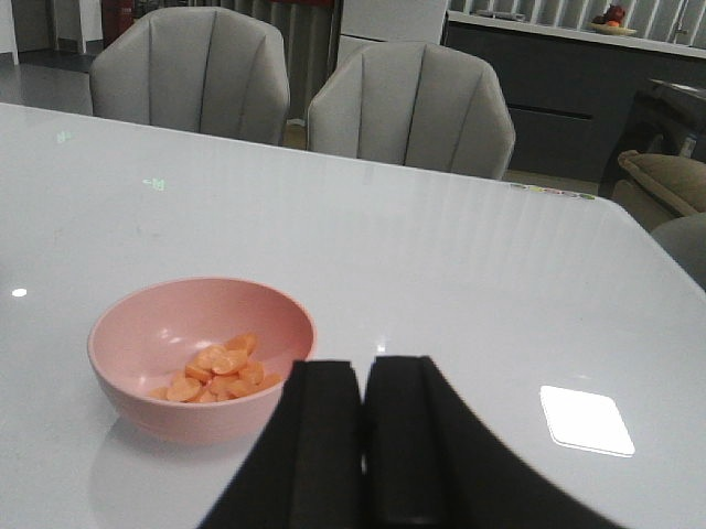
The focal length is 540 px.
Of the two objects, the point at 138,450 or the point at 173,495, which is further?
the point at 138,450

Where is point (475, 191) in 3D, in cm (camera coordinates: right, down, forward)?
(19.4, -9.3, 83.7)

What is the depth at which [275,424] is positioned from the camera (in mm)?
95

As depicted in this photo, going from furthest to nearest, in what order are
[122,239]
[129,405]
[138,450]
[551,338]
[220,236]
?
[220,236]
[122,239]
[551,338]
[138,450]
[129,405]

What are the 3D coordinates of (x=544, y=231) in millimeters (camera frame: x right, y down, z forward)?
(258, -26, 723)

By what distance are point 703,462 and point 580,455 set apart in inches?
3.54

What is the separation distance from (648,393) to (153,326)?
0.385 metres

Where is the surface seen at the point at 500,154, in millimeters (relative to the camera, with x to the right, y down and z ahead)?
(333, -214, 1205)

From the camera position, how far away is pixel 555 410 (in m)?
0.406

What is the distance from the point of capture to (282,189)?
29.23 inches

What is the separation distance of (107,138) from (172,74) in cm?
58.0

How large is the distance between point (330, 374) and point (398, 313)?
39.2 cm

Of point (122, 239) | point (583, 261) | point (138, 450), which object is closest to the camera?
point (138, 450)

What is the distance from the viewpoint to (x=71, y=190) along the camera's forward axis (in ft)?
2.138

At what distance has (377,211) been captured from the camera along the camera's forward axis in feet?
2.351

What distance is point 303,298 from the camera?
50.2 centimetres

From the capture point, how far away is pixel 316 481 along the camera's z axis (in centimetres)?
8.4

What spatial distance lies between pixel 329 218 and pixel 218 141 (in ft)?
1.080

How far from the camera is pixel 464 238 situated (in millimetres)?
672

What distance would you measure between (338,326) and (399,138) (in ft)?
3.064

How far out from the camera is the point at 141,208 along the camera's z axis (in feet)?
2.062

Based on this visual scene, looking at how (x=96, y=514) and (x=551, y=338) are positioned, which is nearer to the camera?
(x=96, y=514)

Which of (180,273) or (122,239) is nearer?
(180,273)
